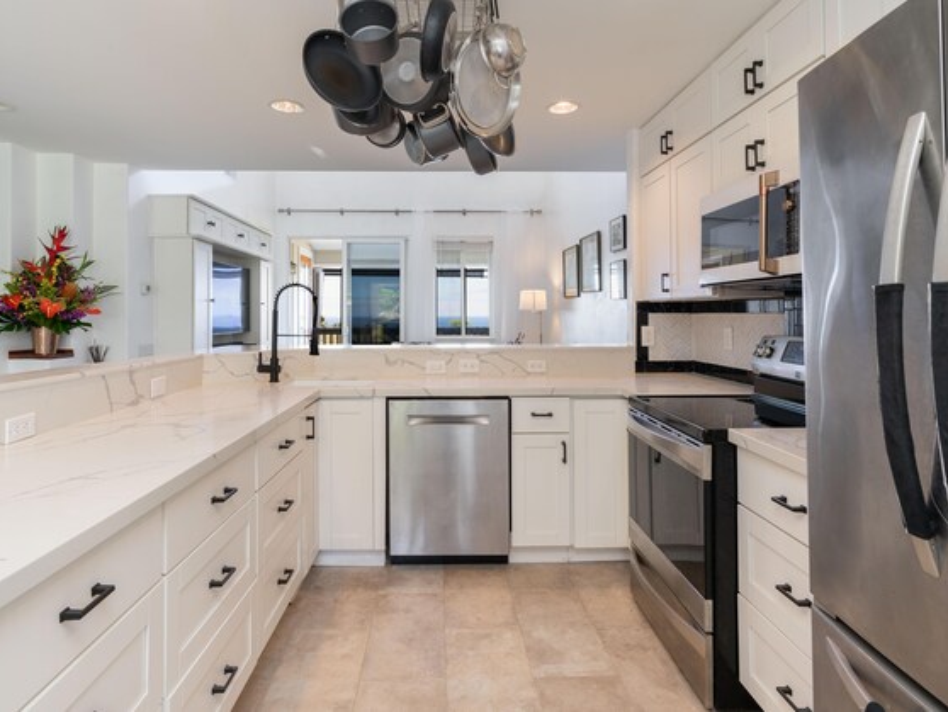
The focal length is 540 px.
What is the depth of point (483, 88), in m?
1.684
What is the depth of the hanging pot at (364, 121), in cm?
194.1
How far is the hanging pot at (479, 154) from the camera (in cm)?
212.9
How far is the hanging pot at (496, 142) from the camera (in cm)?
212.7
